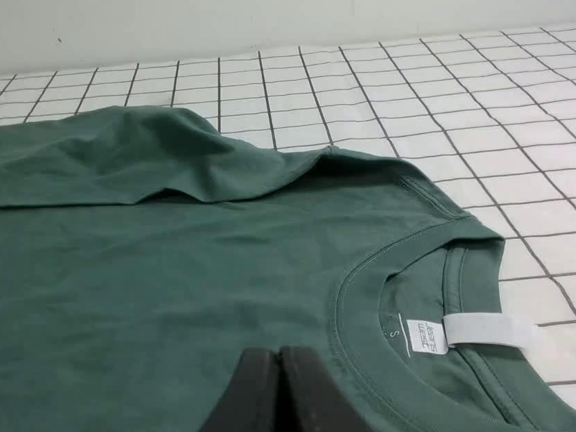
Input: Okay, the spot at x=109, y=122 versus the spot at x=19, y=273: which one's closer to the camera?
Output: spot at x=19, y=273
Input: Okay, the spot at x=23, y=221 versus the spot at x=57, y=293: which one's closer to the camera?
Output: spot at x=57, y=293
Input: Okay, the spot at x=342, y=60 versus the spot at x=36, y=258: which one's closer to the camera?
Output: spot at x=36, y=258
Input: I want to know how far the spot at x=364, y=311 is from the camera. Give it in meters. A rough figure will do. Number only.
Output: 0.34
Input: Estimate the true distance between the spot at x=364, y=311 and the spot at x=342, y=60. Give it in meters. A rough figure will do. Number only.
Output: 0.41
